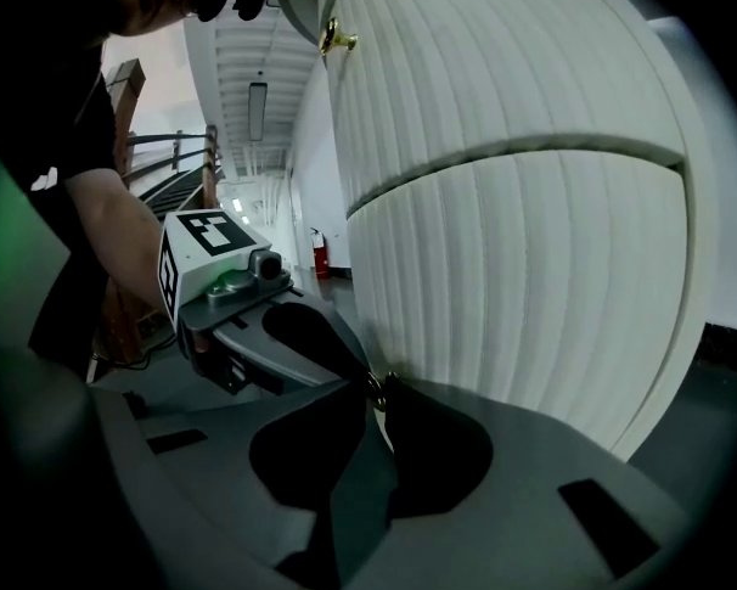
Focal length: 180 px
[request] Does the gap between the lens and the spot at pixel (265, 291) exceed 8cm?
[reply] Yes
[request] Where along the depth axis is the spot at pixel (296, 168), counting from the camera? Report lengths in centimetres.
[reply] Roughly 251.5cm from the viewpoint.
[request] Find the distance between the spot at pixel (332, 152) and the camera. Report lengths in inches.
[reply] Close to 51.0in.
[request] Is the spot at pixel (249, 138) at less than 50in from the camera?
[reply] No
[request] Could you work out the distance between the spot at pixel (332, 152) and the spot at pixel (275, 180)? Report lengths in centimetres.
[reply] Estimated: 346.0cm.
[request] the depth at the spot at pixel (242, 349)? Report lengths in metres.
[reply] Roughly 0.099m from the viewpoint.
